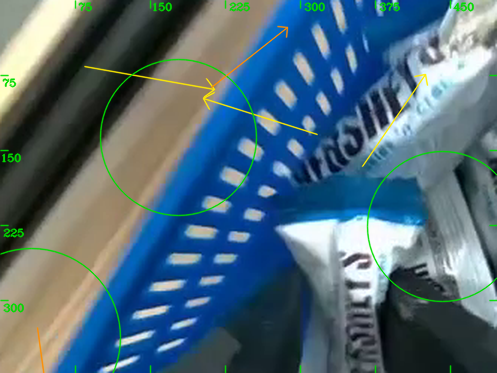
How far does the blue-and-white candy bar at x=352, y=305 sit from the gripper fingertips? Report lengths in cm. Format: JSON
{"estimate_cm": 1.4}
